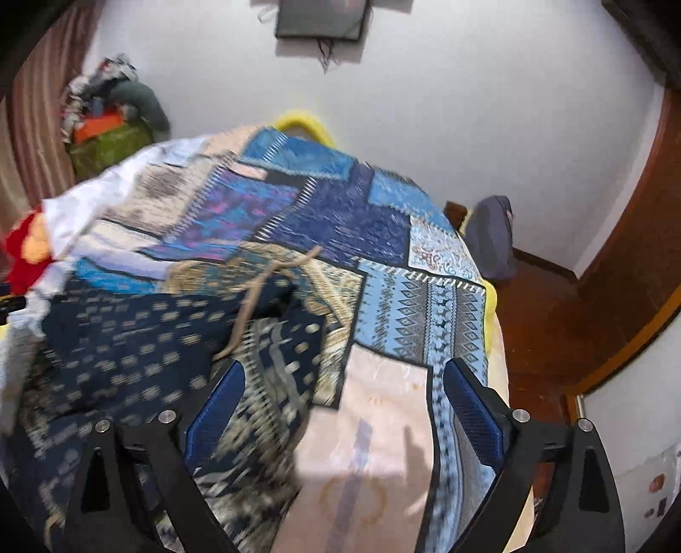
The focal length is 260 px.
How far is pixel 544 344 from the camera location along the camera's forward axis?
3.431 ft

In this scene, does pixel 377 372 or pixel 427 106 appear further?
pixel 427 106

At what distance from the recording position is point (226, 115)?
3.663ft

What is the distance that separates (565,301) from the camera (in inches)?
51.38

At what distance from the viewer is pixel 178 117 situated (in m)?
1.094

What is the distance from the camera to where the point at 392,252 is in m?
0.381

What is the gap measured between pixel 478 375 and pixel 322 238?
27.7 cm

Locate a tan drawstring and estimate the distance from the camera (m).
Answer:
(256,298), 0.246 m

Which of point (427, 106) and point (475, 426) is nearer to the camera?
point (475, 426)

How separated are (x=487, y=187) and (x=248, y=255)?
4.618 ft

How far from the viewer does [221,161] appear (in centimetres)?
49.2

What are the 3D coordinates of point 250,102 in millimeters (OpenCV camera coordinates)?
(-493, -973, 1061)

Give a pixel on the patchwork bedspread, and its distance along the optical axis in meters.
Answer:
(422, 306), 0.321 meters

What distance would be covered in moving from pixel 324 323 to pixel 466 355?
0.587 ft

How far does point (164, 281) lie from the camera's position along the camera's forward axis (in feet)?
0.917

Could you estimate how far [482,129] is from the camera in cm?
100.6

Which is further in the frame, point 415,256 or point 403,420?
point 415,256

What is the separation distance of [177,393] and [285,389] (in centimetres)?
10.0

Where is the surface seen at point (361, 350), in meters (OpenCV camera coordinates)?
(0.019, 0.067, 0.266)
